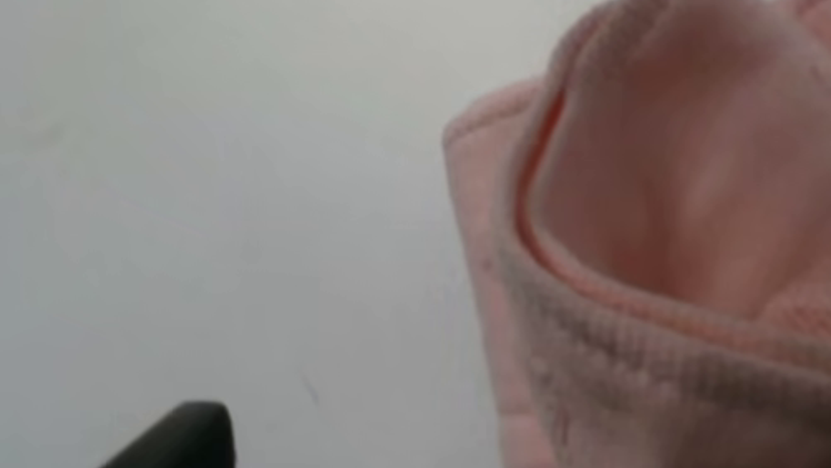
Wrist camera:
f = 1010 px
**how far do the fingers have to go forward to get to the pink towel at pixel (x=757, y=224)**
0.044 m

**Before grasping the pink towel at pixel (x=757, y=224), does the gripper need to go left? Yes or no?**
No

